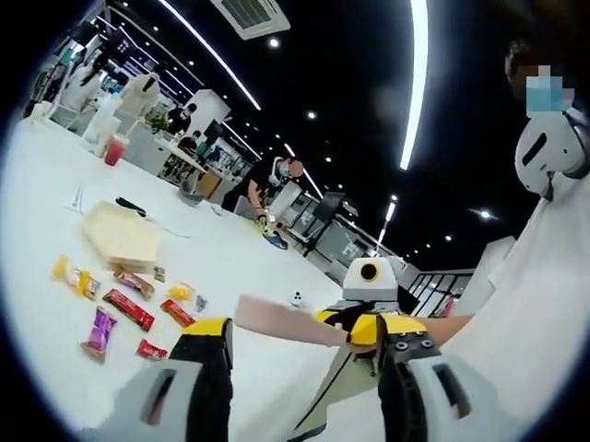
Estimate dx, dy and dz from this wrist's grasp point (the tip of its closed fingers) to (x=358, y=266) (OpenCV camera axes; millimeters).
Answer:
(82, 4, 137)

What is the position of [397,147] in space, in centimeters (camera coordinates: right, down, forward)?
(160.2, -132.7, 275.9)

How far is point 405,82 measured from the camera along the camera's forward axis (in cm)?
154.0

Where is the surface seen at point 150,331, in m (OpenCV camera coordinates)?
(-0.237, 0.163, 0.203)

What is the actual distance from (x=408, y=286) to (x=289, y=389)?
23.207 ft

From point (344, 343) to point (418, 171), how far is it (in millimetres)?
3489

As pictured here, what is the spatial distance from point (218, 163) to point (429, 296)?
7.383 meters

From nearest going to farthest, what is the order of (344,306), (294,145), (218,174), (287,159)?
(344,306) < (287,159) < (218,174) < (294,145)

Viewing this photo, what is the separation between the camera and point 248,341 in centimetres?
36.1

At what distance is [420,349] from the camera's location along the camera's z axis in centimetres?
6.2

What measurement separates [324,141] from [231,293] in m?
4.303

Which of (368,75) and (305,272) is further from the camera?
(368,75)

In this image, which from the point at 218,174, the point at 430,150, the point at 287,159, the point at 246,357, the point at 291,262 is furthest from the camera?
the point at 218,174

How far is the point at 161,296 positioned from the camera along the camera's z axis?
0.287 m

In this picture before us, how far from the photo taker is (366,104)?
235.8 centimetres

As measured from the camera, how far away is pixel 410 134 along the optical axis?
1755 mm

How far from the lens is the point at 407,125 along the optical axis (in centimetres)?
166.2

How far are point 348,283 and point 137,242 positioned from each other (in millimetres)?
455

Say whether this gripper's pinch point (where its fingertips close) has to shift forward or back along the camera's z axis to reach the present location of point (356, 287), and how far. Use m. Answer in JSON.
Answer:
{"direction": "forward", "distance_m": 0.131}

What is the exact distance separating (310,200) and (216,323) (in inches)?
248.86

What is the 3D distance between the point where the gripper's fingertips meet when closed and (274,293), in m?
0.613

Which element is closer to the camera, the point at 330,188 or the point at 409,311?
the point at 409,311

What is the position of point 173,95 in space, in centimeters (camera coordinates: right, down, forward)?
(-404.2, -418.4, 406.4)

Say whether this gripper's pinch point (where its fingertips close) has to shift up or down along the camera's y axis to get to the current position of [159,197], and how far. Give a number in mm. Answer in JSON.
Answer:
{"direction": "up", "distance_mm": 179}

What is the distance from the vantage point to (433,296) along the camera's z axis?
13.993 feet

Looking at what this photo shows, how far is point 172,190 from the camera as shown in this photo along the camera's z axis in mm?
873

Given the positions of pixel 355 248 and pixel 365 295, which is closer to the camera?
pixel 365 295
